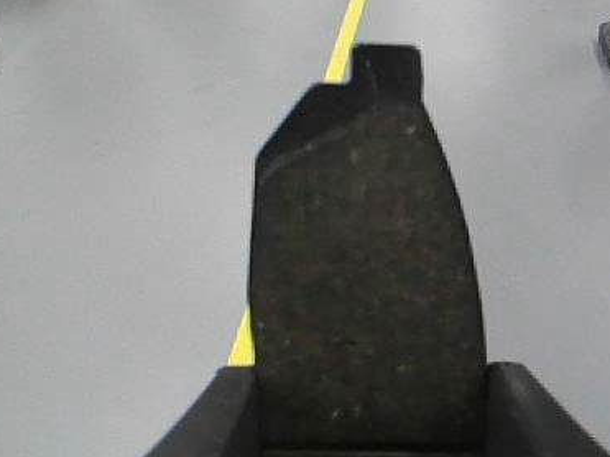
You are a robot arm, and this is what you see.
In this image, the depth of the spot at pixel (188,161) is roughly 223 centimetres.
The distance between the lens and the spot at pixel (255,240) is 13 centimetres.
The spot at pixel (212,245) appears at a camera distance of 190 centimetres.
In this photo, of the spot at pixel (596,216) and the spot at pixel (502,418), the one closer to the camera is the spot at pixel (502,418).
The spot at pixel (71,27) lies at roughly 321 centimetres from the camera.
